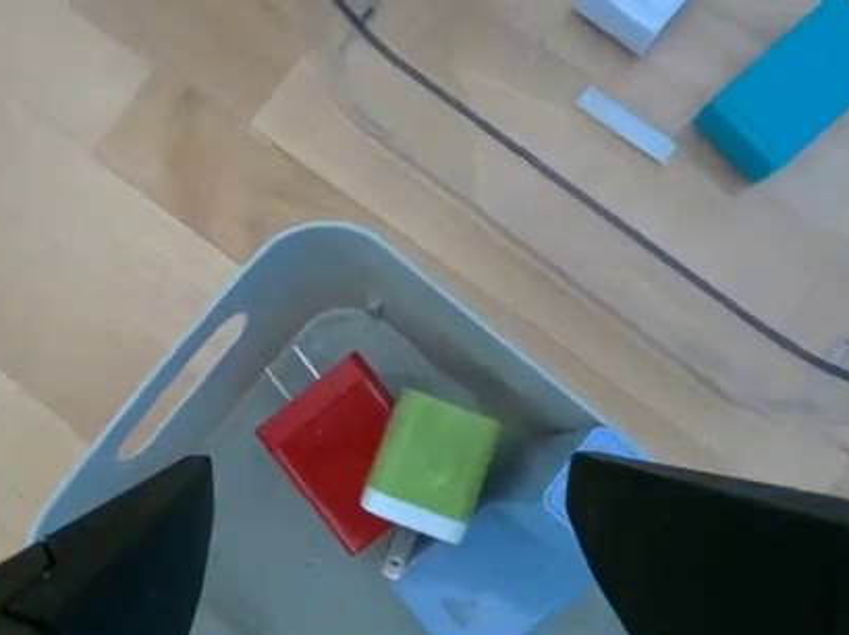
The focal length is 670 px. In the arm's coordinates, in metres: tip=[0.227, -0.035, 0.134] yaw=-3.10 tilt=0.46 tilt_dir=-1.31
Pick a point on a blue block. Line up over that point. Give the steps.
Blue block: pixel (833, 54)
Going straight down, the gripper lands at: (405, 462)
Gap right in the image ≈ 0.152 m
Gap up in the image ≈ 0.144 m
Image right, in the arm's axes = (cos(yaw), sin(yaw)) = (cos(-3.10), sin(-3.10)) = (-0.999, -0.042)
Image up, in the arm's axes = (-sin(yaw), cos(yaw)) = (0.042, -0.999)
Move = gap right × image right + gap up × image up = 0.152 × (-0.999, -0.042) + 0.144 × (0.042, -0.999) = (-0.146, -0.150) m
Target = tip + move = (0.227, -0.035) + (-0.146, -0.150) = (0.081, -0.185) m
Distance to move = √((-0.146)² + (-0.150)²) = 0.209 m
Lined up before moving (within 0.02 m)? 0.209 ≥ 0.02, so no
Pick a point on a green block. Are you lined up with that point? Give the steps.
Green block: pixel (436, 447)
Going straight down, the gripper lands at: (405, 462)
Gap right in the image ≈ 0.009 m
Gap up in the image ≈ 0.005 m
Image right, in the arm's axes = (cos(yaw), sin(yaw)) = (cos(-3.10), sin(-3.10)) = (-0.999, -0.042)
Image up, in the arm's axes = (-sin(yaw), cos(yaw)) = (0.042, -0.999)
Move = gap right × image right + gap up × image up = 0.009 × (-0.999, -0.042) + 0.005 × (0.042, -0.999) = (-0.009, -0.005) m
Target = tip + move = (0.227, -0.035) + (-0.009, -0.005) = (0.218, -0.040) m
Distance to move = √((-0.009)² + (-0.005)²) = 0.010 m
Lined up (within 0.02 m)? 0.010 < 0.02, so yes
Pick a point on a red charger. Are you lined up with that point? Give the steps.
Red charger: pixel (322, 434)
Going straight down, the gripper lands at: (405, 462)
Gap right in the image ≈ -0.029 m
Gap up in the image ≈ 0.008 m
Image right, in the arm's axes = (cos(yaw), sin(yaw)) = (cos(-3.10), sin(-3.10)) = (-0.999, -0.042)
Image up, in the arm's axes = (-sin(yaw), cos(yaw)) = (0.042, -0.999)
Move = gap right × image right + gap up × image up = -0.029 × (-0.999, -0.042) + 0.008 × (0.042, -0.999) = (0.029, -0.007) m
Target = tip + move = (0.227, -0.035) + (0.029, -0.007) = (0.256, -0.042) m
Distance to move = √(0.029² + (-0.007)²) = 0.030 m
Lined up (within 0.02 m)? 0.030 ≥ 0.02, so no
